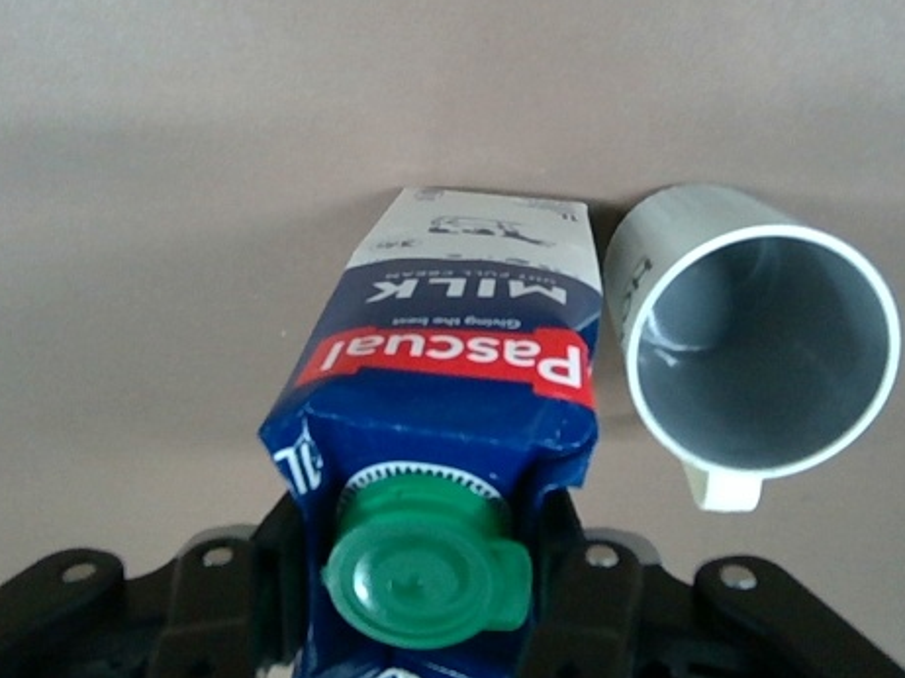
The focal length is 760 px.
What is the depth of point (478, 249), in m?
0.215
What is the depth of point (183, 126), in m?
0.321
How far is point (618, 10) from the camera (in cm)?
30.1
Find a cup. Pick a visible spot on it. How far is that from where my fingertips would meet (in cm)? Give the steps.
Where the fingertips would meet: at (432, 522), depth ≈ 16.4 cm
Cup: at (761, 345), depth ≈ 30.7 cm
Ahead = object depth - fingertip depth = 30.7 - 16.4 = 14.3 cm
Right of the fingertips ≈ 12.4 cm
Down from the fingertips ≈ -1.8 cm
Total distance = sqrt(ahead^2 + right^2 + down^2) = sqrt(14.3^2 + 12.4^2 + (-1.8)^2) = 19.0 cm
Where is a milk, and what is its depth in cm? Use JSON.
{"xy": [445, 365], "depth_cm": 14.6}
